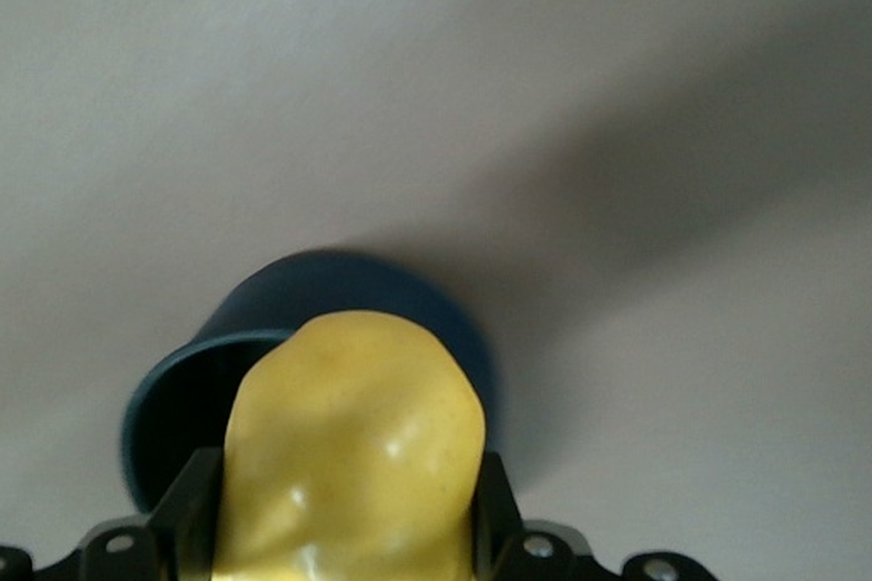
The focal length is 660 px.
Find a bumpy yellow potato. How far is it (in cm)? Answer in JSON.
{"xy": [354, 436], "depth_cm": 12.5}
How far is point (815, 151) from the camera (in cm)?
26.0
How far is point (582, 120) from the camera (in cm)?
27.2
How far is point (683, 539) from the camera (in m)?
0.353
